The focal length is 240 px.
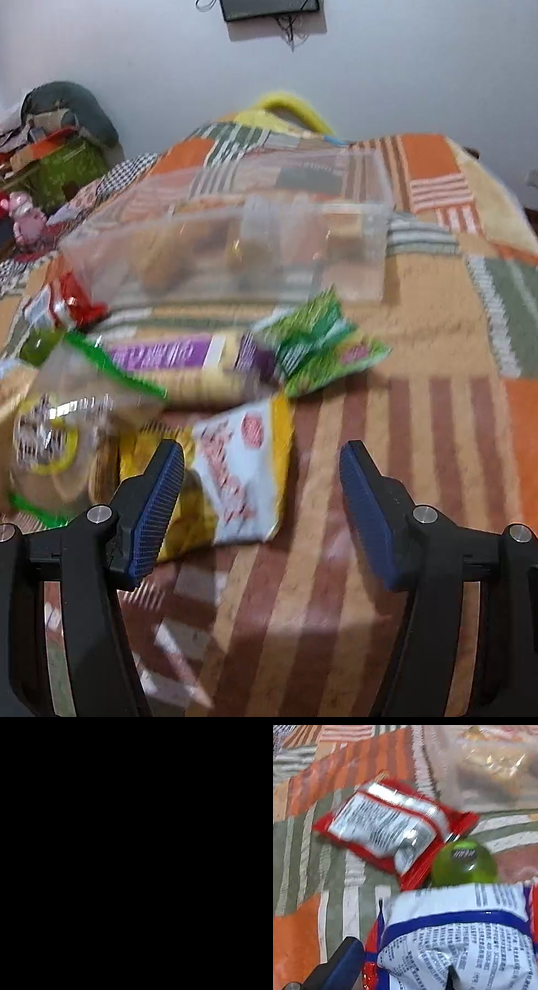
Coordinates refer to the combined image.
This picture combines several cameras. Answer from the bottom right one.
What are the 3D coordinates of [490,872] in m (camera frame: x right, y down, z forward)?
(0.050, 0.009, 0.133)

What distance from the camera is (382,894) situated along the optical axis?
0.167 meters

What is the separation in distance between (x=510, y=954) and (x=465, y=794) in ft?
0.479

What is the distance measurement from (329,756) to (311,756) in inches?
6.70

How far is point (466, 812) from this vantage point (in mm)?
194

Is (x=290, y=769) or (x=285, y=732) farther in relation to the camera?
(x=285, y=732)

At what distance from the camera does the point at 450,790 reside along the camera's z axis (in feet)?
0.632

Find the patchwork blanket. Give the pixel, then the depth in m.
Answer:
(277, 894), 0.213 m

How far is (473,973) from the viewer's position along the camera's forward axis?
0.263 ft

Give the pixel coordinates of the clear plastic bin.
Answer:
[533, 753]

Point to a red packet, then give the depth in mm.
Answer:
[395,826], 172 mm

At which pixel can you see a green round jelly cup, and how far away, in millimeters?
[465,862], 135 millimeters

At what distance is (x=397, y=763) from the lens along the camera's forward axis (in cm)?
27.4

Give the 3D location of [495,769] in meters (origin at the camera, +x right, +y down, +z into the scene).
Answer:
(0.070, -0.073, 0.172)

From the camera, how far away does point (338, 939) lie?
0.145 metres

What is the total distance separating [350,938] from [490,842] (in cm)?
13.5

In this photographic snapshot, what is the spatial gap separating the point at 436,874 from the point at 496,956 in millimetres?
73

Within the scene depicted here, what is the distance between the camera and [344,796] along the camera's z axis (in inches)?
9.34

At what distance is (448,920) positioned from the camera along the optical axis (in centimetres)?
9.8

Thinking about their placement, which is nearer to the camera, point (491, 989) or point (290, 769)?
point (491, 989)

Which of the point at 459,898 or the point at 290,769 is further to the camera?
the point at 290,769
